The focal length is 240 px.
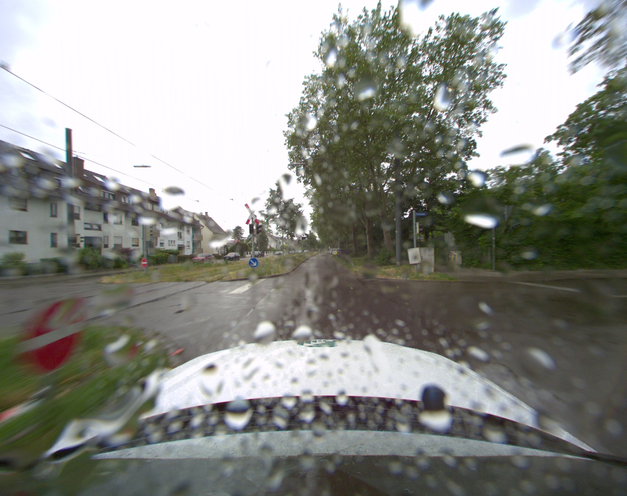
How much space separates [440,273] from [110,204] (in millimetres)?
34788

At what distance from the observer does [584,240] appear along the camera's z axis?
1305 centimetres

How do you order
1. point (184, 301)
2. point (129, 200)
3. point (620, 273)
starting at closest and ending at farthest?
point (184, 301) → point (620, 273) → point (129, 200)

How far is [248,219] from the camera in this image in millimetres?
14294

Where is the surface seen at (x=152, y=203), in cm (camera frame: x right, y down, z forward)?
(-2477, -666, 3747)

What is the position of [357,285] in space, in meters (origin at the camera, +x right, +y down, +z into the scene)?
(1.96, 1.63, 10.83)

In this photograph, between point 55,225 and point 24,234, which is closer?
point 24,234

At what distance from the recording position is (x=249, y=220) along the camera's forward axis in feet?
46.8

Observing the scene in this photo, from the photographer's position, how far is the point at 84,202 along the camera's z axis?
81.1 feet

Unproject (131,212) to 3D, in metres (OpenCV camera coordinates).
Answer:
(-23.23, -4.46, 30.99)

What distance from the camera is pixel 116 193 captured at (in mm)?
30166

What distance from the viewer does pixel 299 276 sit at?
47.2ft

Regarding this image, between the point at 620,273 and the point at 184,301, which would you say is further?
the point at 620,273

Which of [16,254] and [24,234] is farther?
[24,234]

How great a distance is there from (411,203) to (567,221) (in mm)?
10696

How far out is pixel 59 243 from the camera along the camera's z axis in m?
22.7

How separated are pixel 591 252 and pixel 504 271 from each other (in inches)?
182

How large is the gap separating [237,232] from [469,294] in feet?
38.1

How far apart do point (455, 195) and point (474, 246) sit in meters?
7.37

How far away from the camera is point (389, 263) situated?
1935 cm

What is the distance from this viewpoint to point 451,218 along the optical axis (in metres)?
16.1

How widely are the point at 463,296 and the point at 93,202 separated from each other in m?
34.3

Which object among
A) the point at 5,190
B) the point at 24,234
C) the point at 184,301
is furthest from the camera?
the point at 24,234
